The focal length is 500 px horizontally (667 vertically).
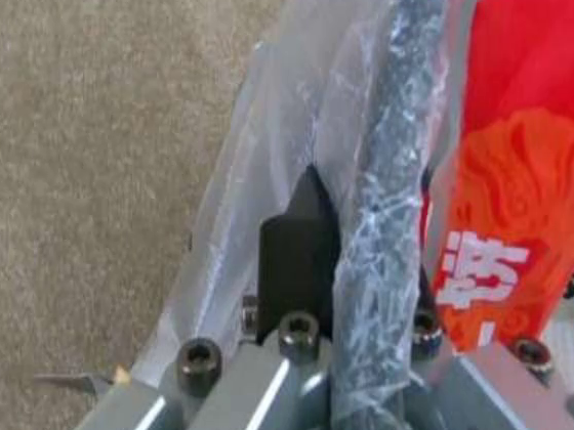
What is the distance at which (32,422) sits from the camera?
0.320 metres

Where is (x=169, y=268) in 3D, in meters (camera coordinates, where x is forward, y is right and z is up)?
(0.385, -0.091, -0.031)

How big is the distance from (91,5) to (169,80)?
0.083 meters

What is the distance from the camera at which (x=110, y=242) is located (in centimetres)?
37.4

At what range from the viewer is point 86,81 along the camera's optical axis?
40.7 centimetres

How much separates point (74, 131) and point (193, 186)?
0.323 ft

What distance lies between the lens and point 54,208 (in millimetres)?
366

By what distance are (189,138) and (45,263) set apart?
138 millimetres

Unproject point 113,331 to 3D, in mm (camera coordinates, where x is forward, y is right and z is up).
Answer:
(356, -125, -63)

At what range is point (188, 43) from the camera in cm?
45.8

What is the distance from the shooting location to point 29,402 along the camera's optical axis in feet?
1.057

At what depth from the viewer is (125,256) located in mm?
375

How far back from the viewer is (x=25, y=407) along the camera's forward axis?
1.051 ft

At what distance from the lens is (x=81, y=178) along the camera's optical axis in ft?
1.249

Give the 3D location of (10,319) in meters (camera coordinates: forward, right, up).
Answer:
(0.333, -0.187, -0.053)

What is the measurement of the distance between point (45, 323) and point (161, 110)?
16.1 cm
